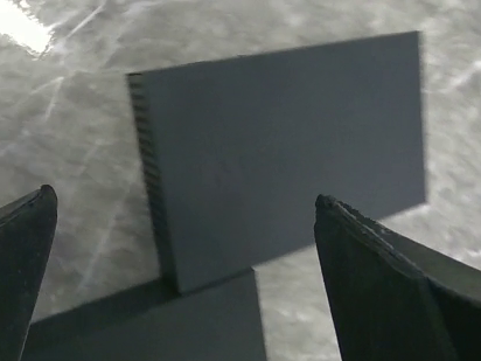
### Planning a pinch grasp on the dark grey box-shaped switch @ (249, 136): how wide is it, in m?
Around 0.097m

